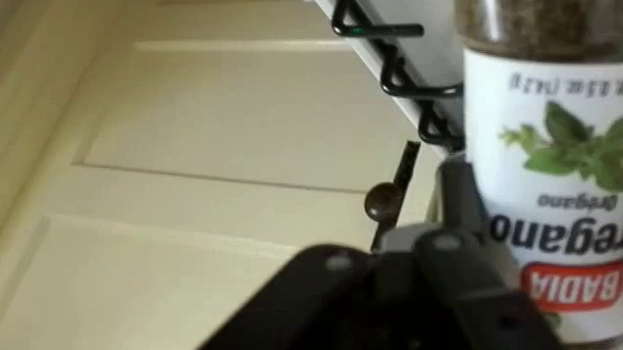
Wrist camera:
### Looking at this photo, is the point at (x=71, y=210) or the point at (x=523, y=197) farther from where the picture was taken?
The point at (x=71, y=210)

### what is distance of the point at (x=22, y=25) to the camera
~1681 millimetres

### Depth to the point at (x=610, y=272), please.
~135 millimetres

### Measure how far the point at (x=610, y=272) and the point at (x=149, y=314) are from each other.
~1140 millimetres

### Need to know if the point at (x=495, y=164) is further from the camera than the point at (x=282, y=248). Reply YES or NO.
NO

